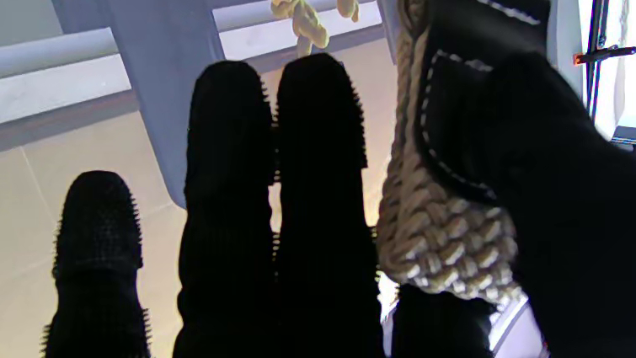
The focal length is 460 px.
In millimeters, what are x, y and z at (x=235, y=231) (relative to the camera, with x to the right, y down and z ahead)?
(-17, 11, 95)

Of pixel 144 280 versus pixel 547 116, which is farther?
pixel 144 280

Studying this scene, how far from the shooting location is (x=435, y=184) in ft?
0.328

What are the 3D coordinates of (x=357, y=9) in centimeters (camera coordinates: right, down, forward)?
(4.3, -18.7, 50.9)

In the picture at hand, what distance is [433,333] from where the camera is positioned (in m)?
0.111

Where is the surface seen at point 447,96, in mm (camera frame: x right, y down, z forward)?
(28, -18, 101)

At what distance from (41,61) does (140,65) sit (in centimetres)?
6.7

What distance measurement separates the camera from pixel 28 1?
29.1cm

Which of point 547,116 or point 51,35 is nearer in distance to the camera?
point 547,116

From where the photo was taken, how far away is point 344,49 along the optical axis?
0.500m

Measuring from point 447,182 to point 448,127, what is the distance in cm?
1.2

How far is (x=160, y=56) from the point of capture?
13.96 inches

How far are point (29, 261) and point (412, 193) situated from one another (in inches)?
11.68

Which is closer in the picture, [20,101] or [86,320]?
[86,320]

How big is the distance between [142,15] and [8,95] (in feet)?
0.363

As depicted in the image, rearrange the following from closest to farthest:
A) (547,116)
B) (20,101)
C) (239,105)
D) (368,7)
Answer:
(547,116) → (239,105) → (20,101) → (368,7)

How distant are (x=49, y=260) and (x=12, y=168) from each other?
67 mm

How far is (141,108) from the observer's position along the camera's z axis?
13.64 inches

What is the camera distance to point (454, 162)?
99mm

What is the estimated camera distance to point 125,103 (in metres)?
0.338

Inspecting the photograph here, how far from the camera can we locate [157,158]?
35.7cm

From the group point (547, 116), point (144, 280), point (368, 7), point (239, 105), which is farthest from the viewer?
point (368, 7)
